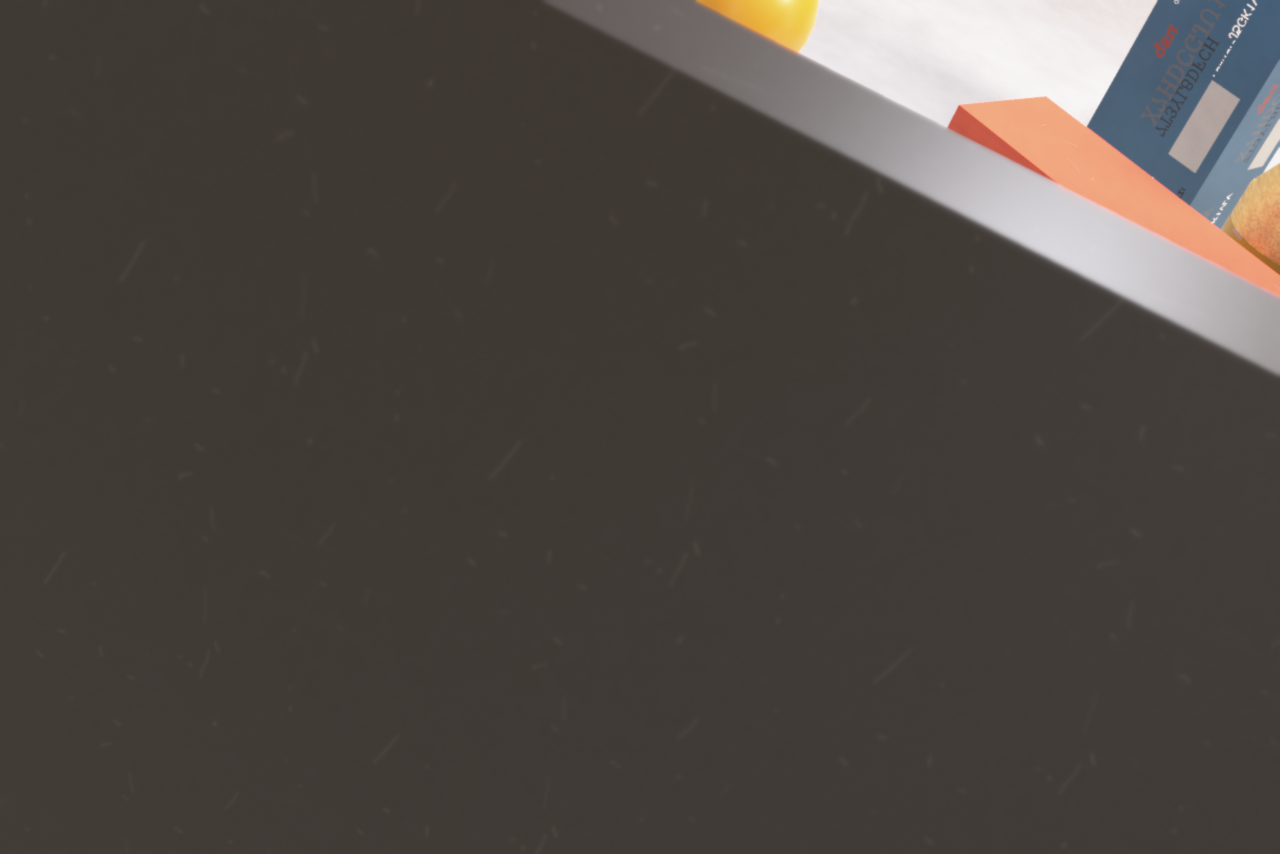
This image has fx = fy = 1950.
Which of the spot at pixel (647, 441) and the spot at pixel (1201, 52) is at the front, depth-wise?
spot at pixel (647, 441)
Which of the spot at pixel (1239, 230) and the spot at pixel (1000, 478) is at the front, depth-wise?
spot at pixel (1000, 478)
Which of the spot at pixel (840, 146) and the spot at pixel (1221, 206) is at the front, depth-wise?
spot at pixel (840, 146)
